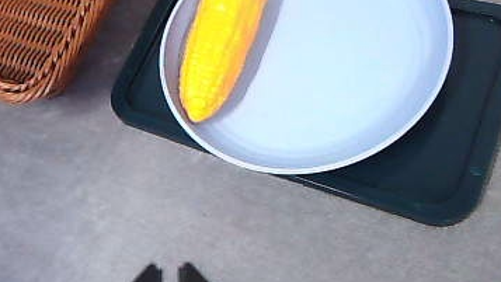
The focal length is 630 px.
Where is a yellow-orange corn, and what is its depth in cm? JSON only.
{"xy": [225, 30], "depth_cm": 43.7}
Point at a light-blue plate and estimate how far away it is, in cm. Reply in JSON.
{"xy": [352, 48], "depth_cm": 44.7}
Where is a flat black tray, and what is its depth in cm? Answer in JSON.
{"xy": [470, 155], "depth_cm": 39.4}
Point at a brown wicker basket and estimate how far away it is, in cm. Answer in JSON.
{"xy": [7, 7], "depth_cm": 55.6}
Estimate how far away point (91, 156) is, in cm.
48.1
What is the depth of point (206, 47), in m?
0.437
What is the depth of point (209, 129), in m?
0.447
